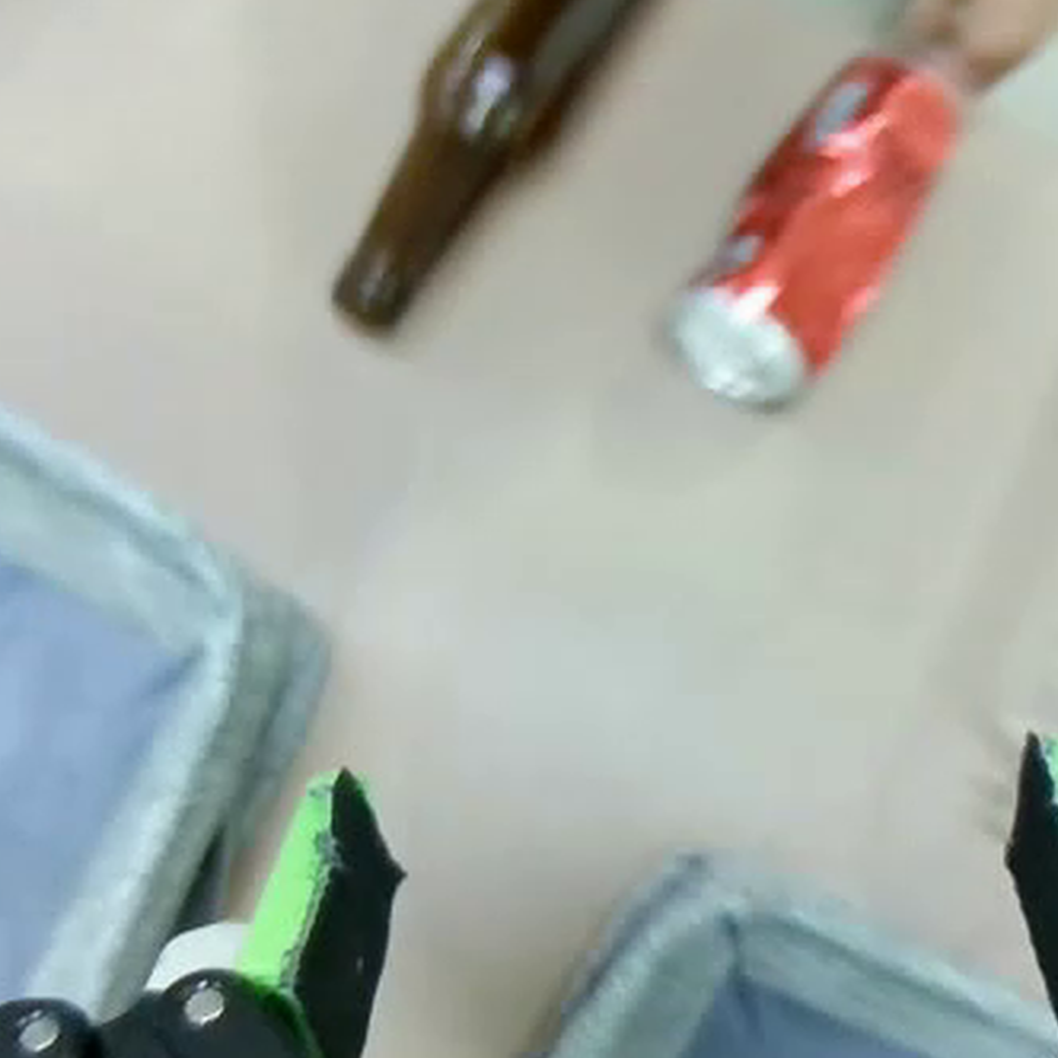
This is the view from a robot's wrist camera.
the red can seen at (823, 221) how wide
Use mm. Just the number.
55
Camera-to-red can seen at (823, 221) range (mm)? Just the number.
382
